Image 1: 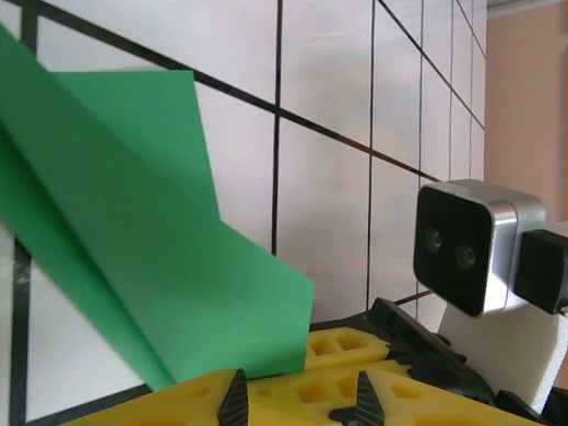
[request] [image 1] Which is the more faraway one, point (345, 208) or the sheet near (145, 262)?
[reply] Point (345, 208)
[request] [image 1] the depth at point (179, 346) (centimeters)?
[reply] About 12.6 cm
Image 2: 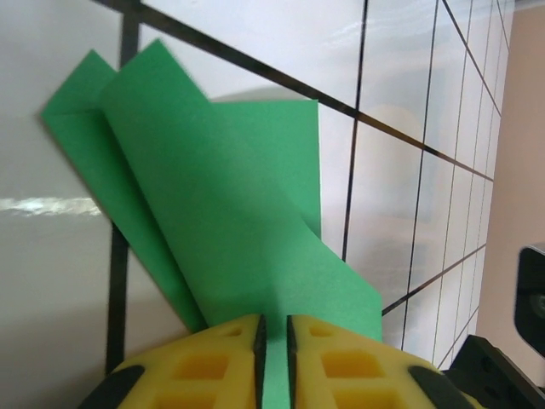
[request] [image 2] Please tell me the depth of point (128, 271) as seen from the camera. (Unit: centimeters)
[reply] About 7.0 cm
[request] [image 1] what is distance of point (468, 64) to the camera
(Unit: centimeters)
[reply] About 50.6 cm
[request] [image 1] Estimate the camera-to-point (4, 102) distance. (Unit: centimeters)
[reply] About 9.6 cm
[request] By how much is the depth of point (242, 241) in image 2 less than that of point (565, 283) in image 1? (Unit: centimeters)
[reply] 4.6 cm
